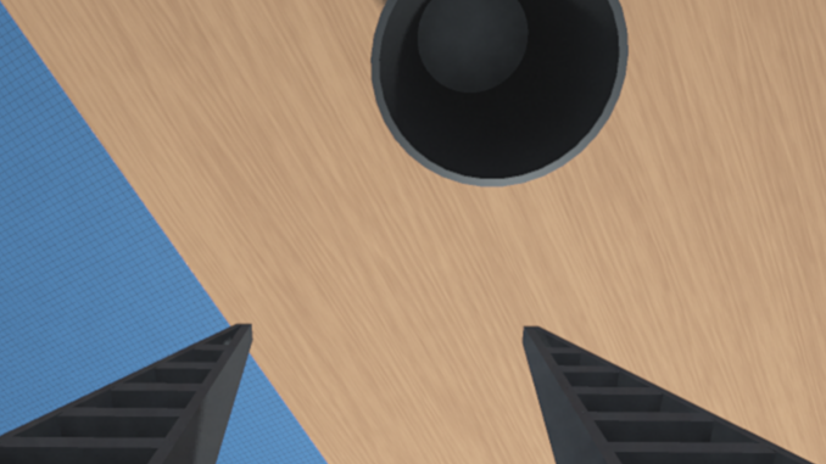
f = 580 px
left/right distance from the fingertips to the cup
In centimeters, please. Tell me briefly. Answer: For the cup: 5.6 cm right.
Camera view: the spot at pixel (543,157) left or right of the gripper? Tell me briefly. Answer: Right.
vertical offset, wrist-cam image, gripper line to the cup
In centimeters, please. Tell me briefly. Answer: You need 4.6 cm up.
